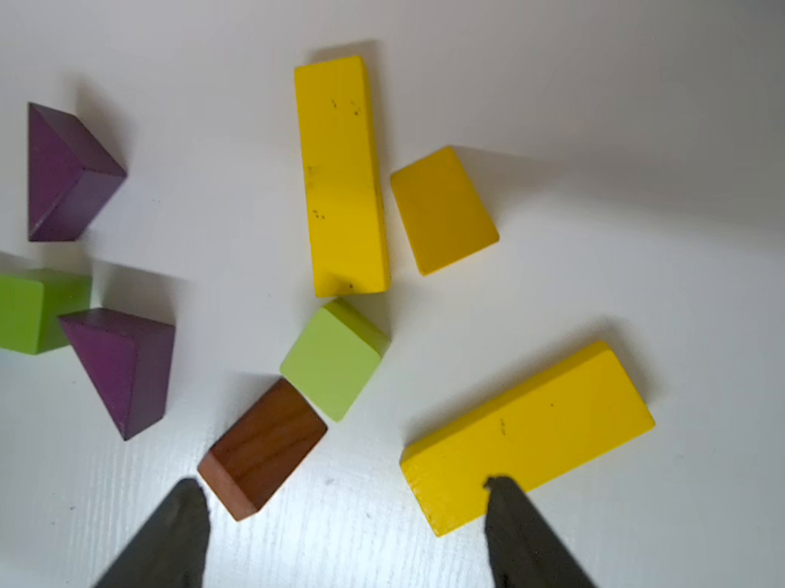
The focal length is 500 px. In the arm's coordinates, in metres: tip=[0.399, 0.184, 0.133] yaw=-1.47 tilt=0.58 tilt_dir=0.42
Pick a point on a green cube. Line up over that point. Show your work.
Green cube: at (334, 358)
Spot straight below the gripper: (398, 376)
Offset right in the picture ≈ -0.021 m
Offset up in the picture ≈ 0.011 m
Picture right, in the arm's axes = (cos(yaw), sin(yaw)) = (cos(-1.47), sin(-1.47)) = (0.101, -0.995)
Picture up, in the arm's axes = (-sin(yaw), cos(yaw)) = (0.995, 0.101)
Move = offset right × picture right + offset up × picture up = -0.021 × (0.101, -0.995) + 0.011 × (0.995, 0.101) = (0.009, 0.022) m
Goal = tip + move = (0.399, 0.184) + (0.009, 0.022) = (0.408, 0.206) m
Distance to move = √(0.009² + 0.022²) = 0.024 m
Lined up before moving (within 0.02 m)? 0.024 ≥ 0.02, so no
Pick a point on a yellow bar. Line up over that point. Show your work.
Yellow bar: at (573, 411)
Spot straight below the gripper: (398, 376)
Offset right in the picture ≈ 0.066 m
Offset up in the picture ≈ -0.006 m
Picture right, in the arm's axes = (cos(yaw), sin(yaw)) = (cos(-1.47), sin(-1.47)) = (0.101, -0.995)
Picture up, in the arm's axes = (-sin(yaw), cos(yaw)) = (0.995, 0.101)
Move = offset right × picture right + offset up × picture up = 0.066 × (0.101, -0.995) + (-0.006) × (0.995, 0.101) = (0.001, -0.066) m
Goal = tip + move = (0.399, 0.184) + (0.001, -0.066) = (0.400, 0.118) m
Distance to move = √(0.001² + (-0.066)²) = 0.066 m
Lined up before moving (within 0.02 m)? 0.066 ≥ 0.02, so no
